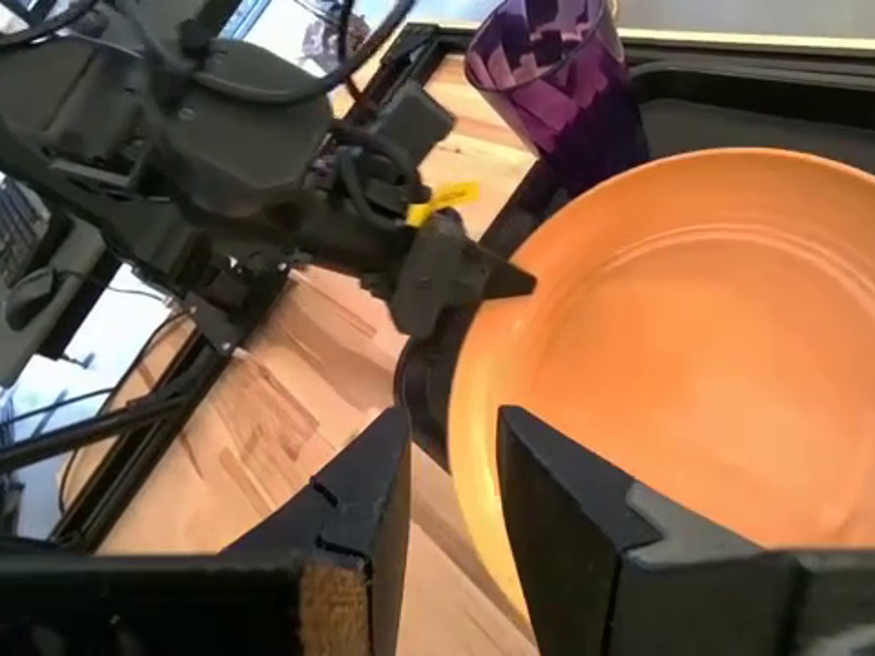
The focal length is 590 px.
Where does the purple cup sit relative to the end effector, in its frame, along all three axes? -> Right: 8.4 cm; up: 5.5 cm; forward: 28.8 cm.
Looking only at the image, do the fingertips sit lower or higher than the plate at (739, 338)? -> Lower.
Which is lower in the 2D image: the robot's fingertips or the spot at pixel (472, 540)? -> The spot at pixel (472, 540).
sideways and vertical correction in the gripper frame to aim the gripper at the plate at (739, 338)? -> Right: 18.9 cm; down: 7.2 cm.
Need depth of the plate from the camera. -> Approximately 35.0 cm.
